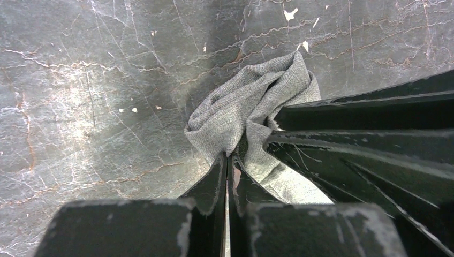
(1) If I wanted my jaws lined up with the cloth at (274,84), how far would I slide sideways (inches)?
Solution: Right by 1.1 in.
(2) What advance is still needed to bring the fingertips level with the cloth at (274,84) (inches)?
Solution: ~0.9 in.
